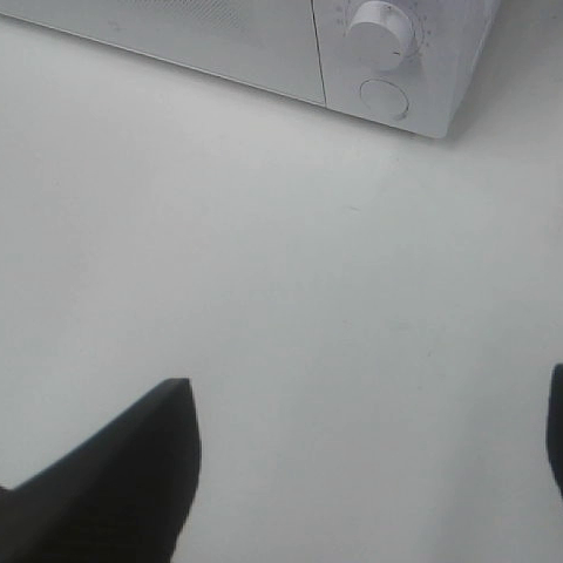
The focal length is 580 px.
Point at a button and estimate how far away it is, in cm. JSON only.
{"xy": [386, 100], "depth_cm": 39.5}
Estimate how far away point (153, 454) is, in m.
0.101
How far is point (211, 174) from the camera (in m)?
0.418
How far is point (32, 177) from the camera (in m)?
0.427
